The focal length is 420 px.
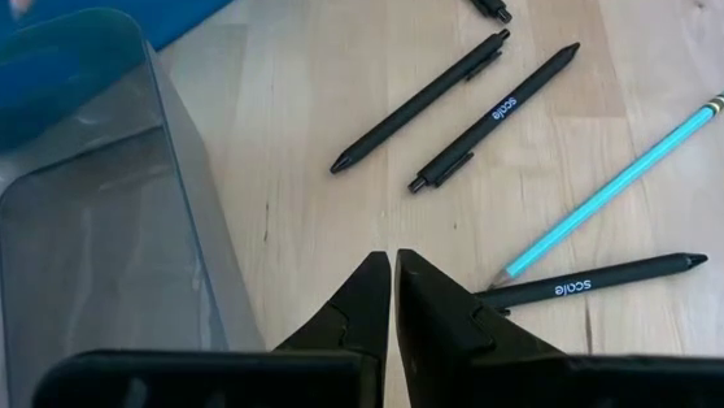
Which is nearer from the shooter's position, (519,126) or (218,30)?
(519,126)

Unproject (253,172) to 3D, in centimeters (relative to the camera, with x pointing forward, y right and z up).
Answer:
(24.1, -6.3, 1.8)

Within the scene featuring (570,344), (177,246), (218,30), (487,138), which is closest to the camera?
(570,344)

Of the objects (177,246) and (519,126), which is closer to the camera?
(177,246)

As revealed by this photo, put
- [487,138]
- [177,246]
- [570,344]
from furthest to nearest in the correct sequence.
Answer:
[487,138] > [177,246] > [570,344]

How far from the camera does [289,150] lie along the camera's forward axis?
246 millimetres

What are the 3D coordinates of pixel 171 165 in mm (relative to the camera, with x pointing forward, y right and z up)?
(243, -112, 22)

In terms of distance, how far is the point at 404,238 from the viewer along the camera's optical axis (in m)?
0.23

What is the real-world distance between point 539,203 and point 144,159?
227 mm

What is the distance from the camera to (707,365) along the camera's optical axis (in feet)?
0.12

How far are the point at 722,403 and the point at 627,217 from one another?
221 millimetres

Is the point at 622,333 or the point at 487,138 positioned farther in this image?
the point at 487,138

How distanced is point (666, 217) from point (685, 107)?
0.07 meters

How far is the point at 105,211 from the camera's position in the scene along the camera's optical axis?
0.23 metres

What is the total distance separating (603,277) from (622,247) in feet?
0.08

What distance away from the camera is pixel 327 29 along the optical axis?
278 millimetres

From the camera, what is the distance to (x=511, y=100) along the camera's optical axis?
0.24m

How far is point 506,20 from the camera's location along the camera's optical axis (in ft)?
0.89

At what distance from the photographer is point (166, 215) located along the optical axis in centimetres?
23.2

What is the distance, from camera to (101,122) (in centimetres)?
24.0

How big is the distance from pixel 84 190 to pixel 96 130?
0.04 metres

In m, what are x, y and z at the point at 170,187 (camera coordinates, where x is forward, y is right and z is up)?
(0.238, -0.110, 0.009)

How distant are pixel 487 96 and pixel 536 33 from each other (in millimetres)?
62
